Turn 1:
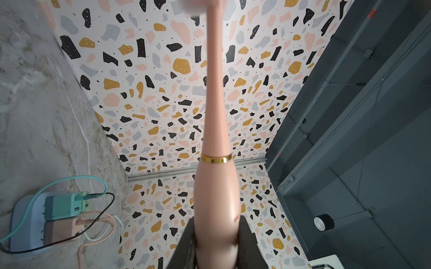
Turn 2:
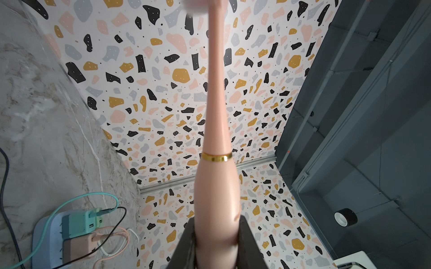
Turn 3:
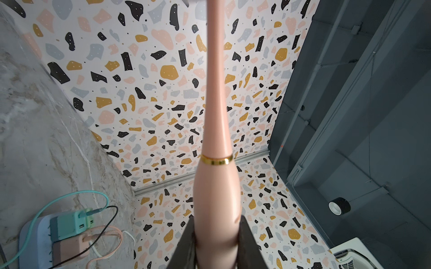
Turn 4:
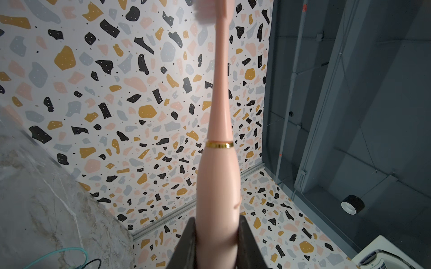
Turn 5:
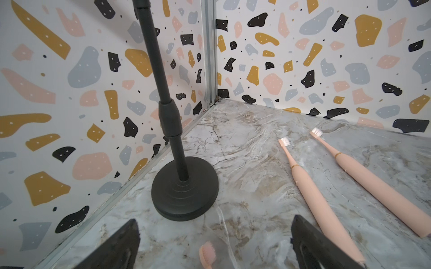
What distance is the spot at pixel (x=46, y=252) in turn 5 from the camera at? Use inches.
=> 9.3 in
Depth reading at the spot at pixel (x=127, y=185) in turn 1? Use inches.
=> 32.6 in
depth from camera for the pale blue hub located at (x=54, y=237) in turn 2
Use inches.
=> 10.7 in
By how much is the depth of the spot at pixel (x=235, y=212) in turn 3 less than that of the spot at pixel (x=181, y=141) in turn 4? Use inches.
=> 26.3 in
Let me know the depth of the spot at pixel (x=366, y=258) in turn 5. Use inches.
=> 7.1 in
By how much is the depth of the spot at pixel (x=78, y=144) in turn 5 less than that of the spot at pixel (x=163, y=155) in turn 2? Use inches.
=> 22.3 in
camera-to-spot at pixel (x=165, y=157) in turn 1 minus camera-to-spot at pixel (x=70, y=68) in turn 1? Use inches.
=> 18.0 in
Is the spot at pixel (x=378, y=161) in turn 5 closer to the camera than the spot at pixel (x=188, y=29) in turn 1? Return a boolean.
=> true
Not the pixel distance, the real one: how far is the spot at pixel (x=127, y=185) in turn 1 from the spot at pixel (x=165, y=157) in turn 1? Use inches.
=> 9.6 in
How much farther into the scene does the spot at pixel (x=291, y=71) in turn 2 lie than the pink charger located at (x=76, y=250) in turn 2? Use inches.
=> 16.9 in
